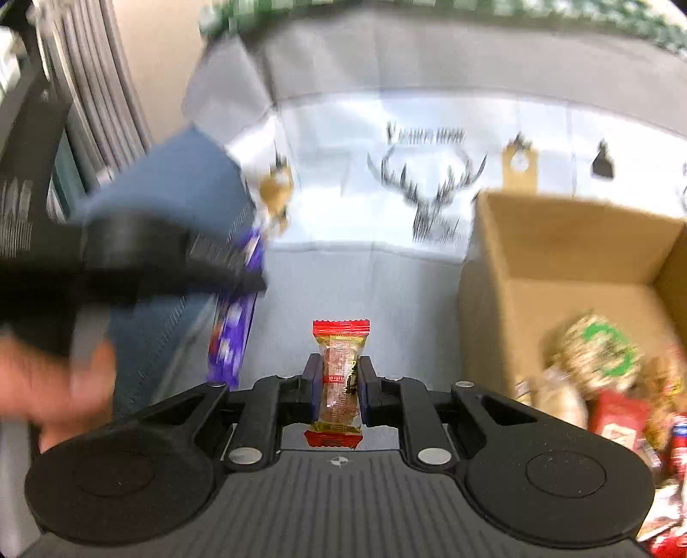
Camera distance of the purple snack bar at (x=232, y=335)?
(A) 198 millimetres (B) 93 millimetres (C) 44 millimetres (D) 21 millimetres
A
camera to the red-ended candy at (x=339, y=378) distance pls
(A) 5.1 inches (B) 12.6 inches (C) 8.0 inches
A
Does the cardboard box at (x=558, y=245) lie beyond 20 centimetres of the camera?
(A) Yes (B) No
A
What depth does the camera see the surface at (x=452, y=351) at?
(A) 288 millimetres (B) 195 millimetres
A
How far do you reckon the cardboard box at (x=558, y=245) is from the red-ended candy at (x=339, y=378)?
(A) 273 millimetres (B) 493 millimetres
A
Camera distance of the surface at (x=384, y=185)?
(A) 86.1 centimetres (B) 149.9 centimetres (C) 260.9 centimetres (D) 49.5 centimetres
D
